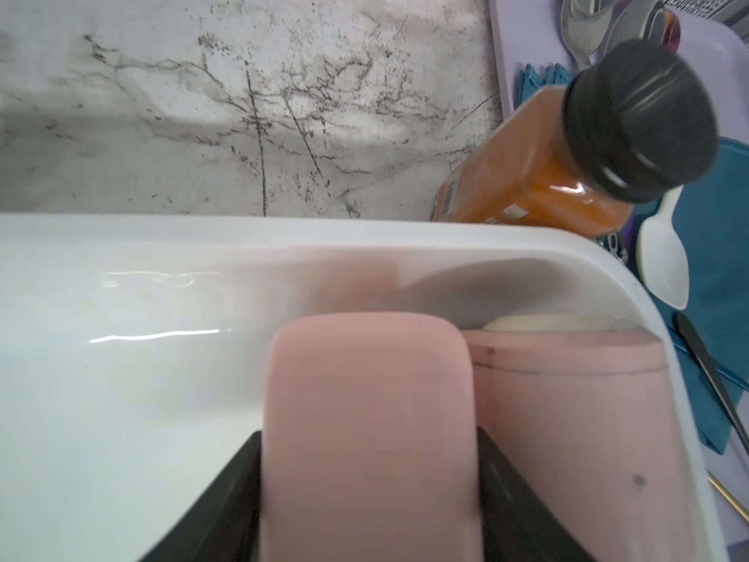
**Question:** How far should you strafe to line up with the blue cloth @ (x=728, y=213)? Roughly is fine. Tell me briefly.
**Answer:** It comes to 28 centimeters to the right.

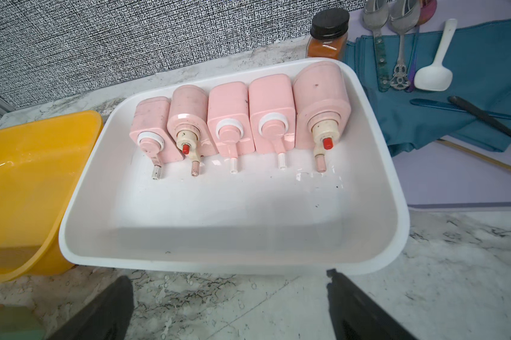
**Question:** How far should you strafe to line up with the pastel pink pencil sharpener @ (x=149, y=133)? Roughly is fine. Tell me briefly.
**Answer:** It comes to 11 centimeters to the left.

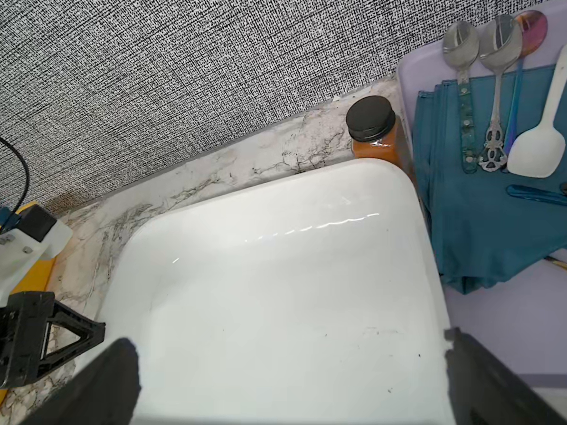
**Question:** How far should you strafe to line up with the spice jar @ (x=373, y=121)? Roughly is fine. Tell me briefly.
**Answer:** It comes to 7 centimeters to the right.

